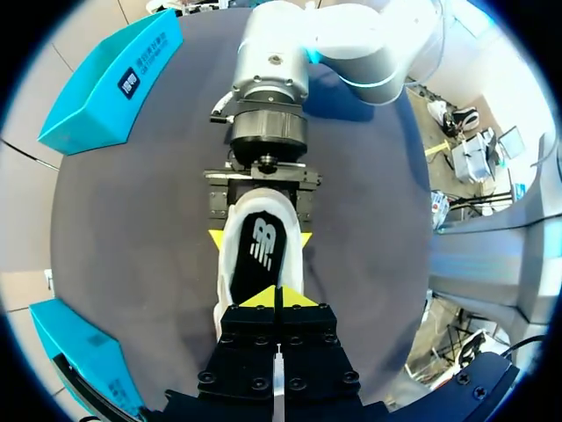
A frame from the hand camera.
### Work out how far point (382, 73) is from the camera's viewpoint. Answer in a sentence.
The range from the camera to point (382, 73) is 15.7 cm.

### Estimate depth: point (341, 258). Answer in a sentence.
Relative to the camera, point (341, 258) sits at a depth of 26.8 cm.

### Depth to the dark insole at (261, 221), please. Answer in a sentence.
From the lens, the dark insole at (261, 221) is about 22.3 cm away.

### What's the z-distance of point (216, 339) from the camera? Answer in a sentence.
Seen from the camera, point (216, 339) lies at a depth of 23.4 cm.

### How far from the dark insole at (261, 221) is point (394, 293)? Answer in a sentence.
The segment joining point (394, 293) and the dark insole at (261, 221) has a length of 27.3 cm.

